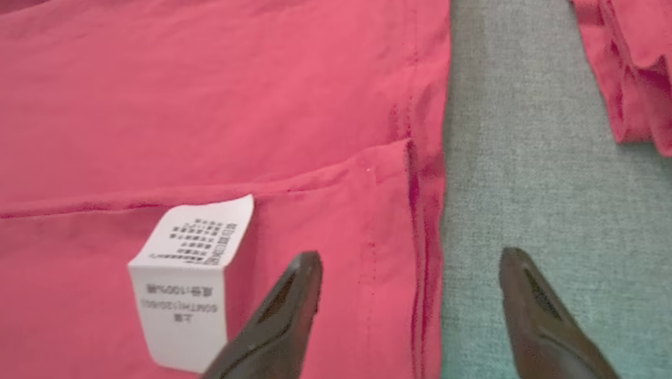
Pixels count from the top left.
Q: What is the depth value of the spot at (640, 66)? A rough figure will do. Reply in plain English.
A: Seen from the camera, the spot at (640, 66) lies at a depth of 126 millimeters.
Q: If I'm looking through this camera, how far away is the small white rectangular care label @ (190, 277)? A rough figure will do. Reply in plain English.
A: The range from the camera to the small white rectangular care label @ (190, 277) is 120 millimeters.
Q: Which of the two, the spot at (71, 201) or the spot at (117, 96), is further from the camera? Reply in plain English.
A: Of the spot at (71, 201) and the spot at (117, 96), the camera is farther from the spot at (117, 96).
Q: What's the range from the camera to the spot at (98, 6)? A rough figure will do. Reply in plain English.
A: The spot at (98, 6) appears at a camera distance of 238 millimeters.
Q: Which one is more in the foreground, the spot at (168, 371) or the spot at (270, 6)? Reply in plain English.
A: Of the spot at (270, 6) and the spot at (168, 371), the one nearer the lens is the spot at (168, 371).
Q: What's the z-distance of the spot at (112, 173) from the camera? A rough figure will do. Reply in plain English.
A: Seen from the camera, the spot at (112, 173) lies at a depth of 177 millimeters.
